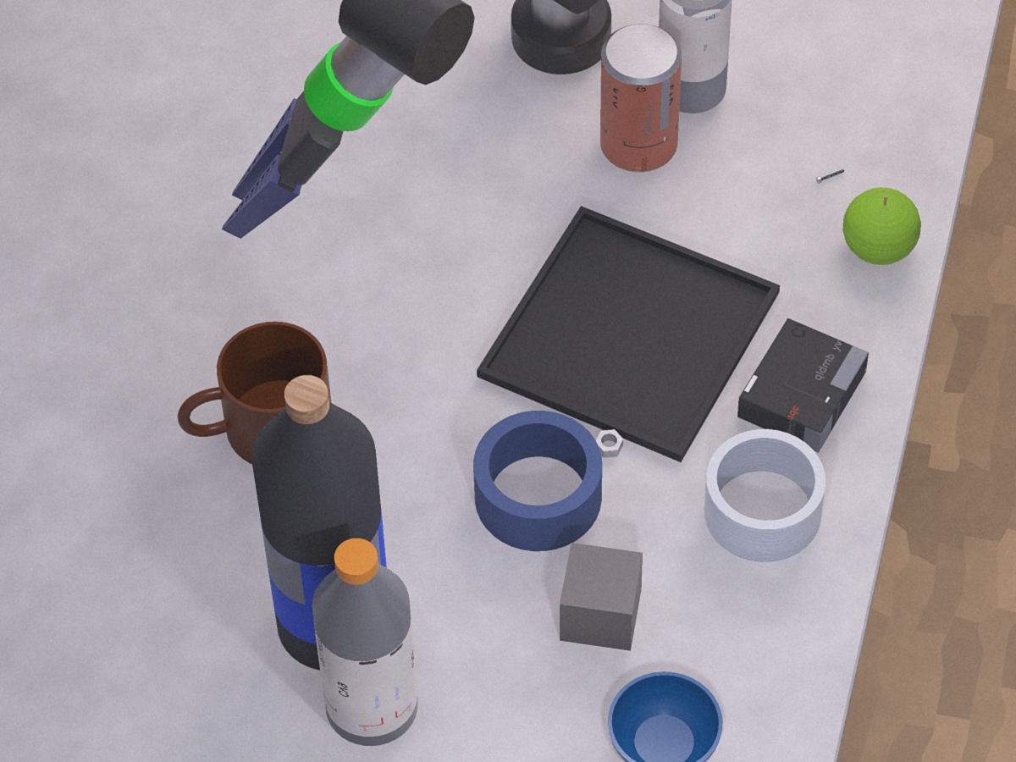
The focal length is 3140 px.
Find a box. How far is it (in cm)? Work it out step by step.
Location: (803, 383)
Endpoints: (762, 360), (844, 408)
Size in pixels = √((844 − 762)² + (408 − 360)²) = 95 px
True size ≈ 7.6 cm
Depth = focal length × true size ÷ size in pixels = 3140 × 7.6 ÷ 95 = 251.2 cm
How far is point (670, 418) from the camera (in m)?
2.509
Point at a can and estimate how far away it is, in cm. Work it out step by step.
Location: (640, 97)
Endpoints: (600, 97), (679, 98)
Size in pixels = √((679 − 600)² + (98 − 97)²) = 79 px
True size ≈ 6.5 cm
Depth = focal length × true size ÷ size in pixels = 3140 × 6.5 ÷ 79 = 258.4 cm
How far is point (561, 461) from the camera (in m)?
2.491
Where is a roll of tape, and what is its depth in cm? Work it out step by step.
Location: (538, 442)
Endpoints: (537, 411), (537, 550)
Size in pixels = 550 − 411 = 139 px
True size ≈ 11.0 cm
Depth = focal length × true size ÷ size in pixels = 3140 × 11.0 ÷ 139 = 248.5 cm
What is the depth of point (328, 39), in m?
2.744
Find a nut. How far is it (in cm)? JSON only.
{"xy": [610, 437], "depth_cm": 249.7}
